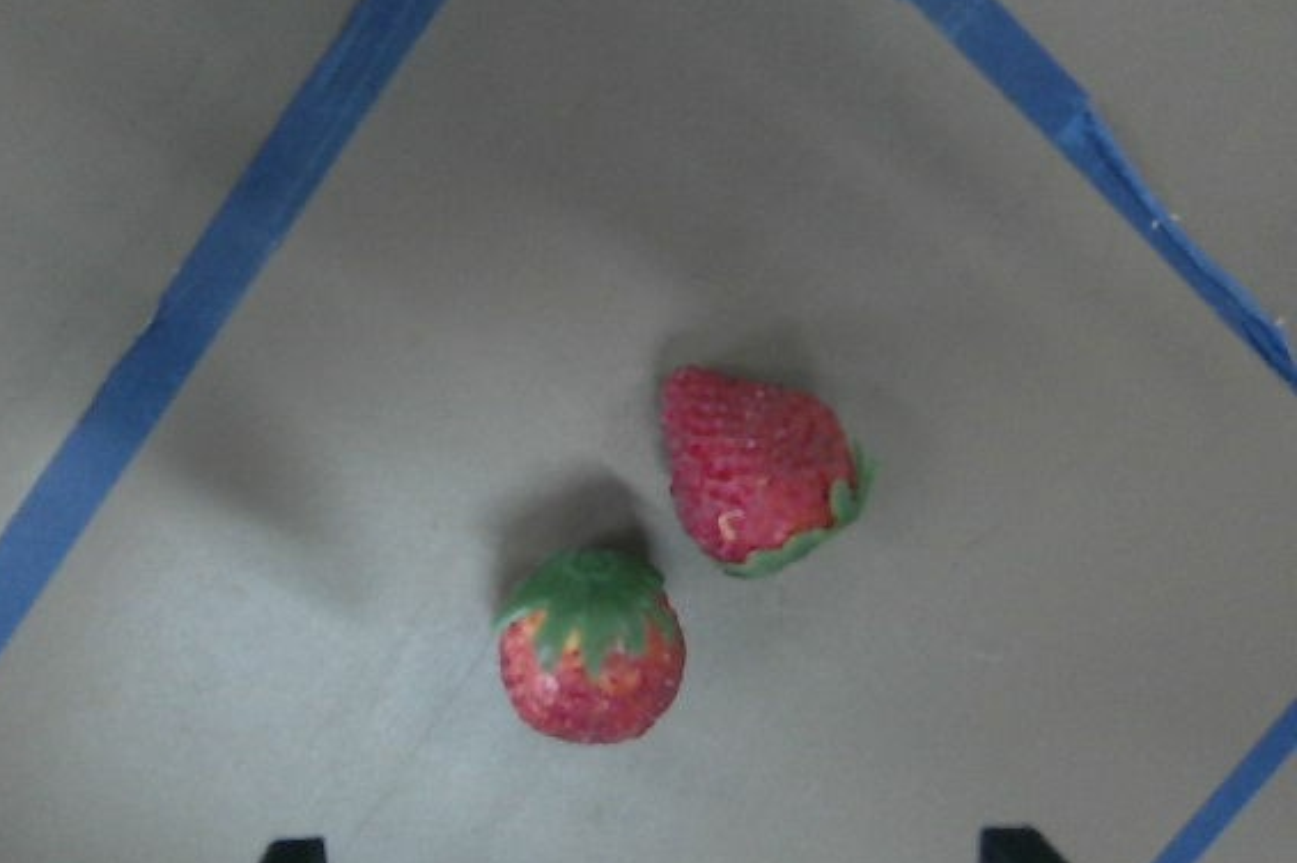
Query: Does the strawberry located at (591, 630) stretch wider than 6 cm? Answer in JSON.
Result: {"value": false}
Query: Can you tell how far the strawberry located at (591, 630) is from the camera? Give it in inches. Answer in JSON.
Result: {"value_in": 6.6}
